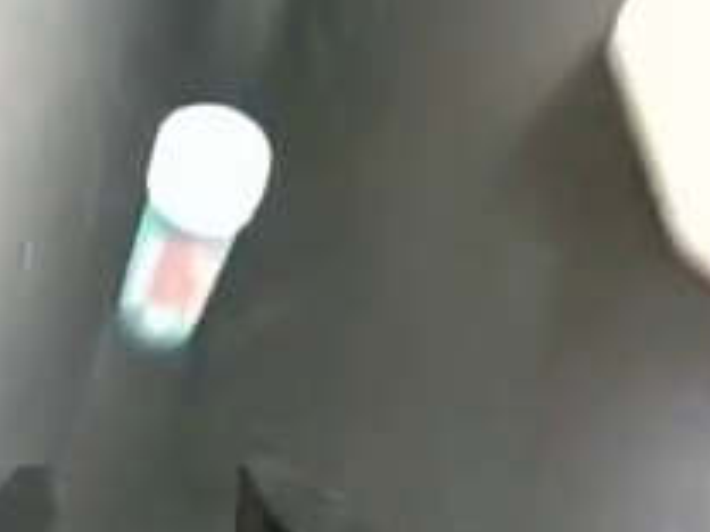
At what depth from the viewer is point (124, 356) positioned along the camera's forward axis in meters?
0.289

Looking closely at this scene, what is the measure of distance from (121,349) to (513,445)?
108 millimetres

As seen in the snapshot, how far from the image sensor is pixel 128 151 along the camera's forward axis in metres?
0.331

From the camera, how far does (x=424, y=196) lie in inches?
14.13

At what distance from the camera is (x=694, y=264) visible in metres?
0.379

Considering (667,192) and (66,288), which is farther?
(667,192)

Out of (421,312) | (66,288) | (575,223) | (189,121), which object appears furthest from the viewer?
(575,223)

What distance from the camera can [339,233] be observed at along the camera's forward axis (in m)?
0.339

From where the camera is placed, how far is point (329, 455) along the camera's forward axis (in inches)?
11.54

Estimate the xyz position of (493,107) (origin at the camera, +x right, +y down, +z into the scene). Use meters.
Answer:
(0.042, -0.052, 0.394)

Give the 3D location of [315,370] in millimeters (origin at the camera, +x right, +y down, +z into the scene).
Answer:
(-11, 28, 307)

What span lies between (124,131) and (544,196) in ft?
0.437

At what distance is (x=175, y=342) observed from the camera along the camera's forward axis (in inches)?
11.69

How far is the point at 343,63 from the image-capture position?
384mm

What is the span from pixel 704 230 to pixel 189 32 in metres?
0.169

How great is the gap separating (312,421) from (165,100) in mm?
116

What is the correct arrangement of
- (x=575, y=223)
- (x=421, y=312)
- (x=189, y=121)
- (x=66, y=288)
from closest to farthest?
(x=189, y=121), (x=66, y=288), (x=421, y=312), (x=575, y=223)

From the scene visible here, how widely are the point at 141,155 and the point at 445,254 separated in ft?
0.310

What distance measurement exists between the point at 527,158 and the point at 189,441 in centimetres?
16.0

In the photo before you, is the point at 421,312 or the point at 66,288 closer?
the point at 66,288

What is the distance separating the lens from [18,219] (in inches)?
11.92

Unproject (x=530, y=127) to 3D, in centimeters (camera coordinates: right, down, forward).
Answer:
(5.4, -4.5, 39.2)
